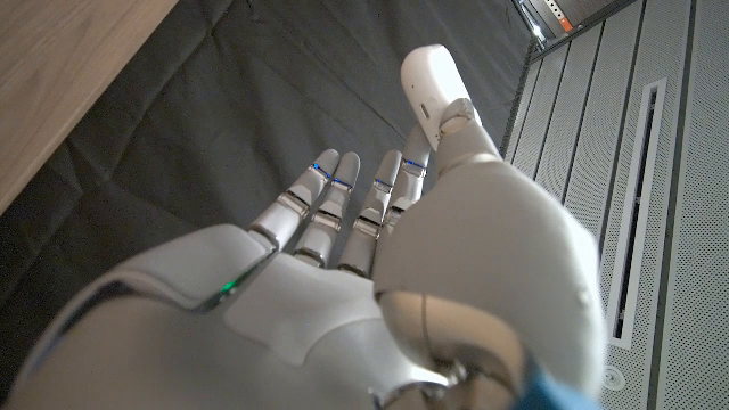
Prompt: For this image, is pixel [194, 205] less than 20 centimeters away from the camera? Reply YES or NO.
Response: NO

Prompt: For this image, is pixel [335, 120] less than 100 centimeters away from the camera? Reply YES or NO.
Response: YES

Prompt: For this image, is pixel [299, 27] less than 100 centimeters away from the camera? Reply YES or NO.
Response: YES

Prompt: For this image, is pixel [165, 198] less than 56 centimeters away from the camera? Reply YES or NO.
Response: YES

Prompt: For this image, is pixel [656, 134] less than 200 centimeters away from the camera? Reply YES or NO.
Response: YES

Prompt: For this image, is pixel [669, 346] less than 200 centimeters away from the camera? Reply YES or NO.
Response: YES

